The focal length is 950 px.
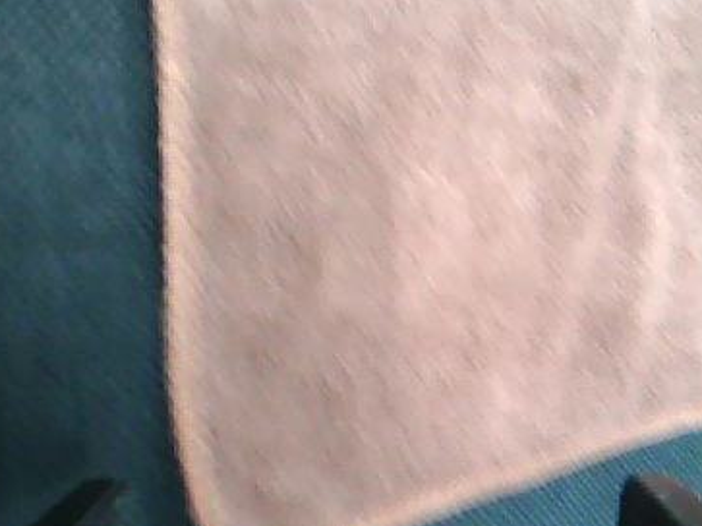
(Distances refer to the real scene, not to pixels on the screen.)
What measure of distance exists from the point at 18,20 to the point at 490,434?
0.12m

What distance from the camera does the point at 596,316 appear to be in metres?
0.21

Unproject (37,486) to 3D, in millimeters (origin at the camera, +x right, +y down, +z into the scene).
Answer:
(-44, 32, 136)

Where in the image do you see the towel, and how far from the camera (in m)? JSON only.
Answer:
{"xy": [534, 204], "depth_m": 0.199}

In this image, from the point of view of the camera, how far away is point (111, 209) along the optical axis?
14.2 centimetres

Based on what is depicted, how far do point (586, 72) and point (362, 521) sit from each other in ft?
0.36

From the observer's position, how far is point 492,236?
0.19m

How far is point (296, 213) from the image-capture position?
0.16 metres

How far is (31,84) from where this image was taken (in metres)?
0.14

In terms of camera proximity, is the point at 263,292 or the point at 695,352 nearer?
the point at 263,292

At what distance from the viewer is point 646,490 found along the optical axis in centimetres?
11.0

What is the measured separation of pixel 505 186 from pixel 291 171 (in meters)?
0.05

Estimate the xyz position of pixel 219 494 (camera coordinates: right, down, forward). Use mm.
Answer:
(-21, 37, 153)

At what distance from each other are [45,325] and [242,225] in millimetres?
35

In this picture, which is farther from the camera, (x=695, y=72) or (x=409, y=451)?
(x=695, y=72)

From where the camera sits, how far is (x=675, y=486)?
11.3cm

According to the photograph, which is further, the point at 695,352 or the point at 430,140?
the point at 695,352

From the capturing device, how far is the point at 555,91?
0.20 metres
